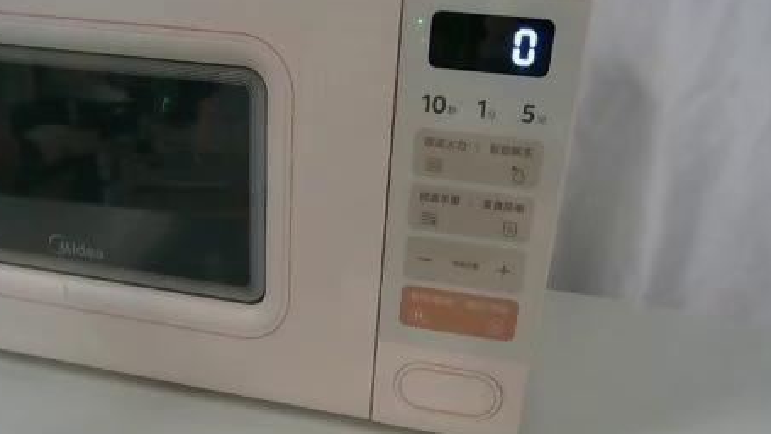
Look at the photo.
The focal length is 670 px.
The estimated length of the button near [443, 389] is 2 inches.
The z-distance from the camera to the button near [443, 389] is 14 inches.
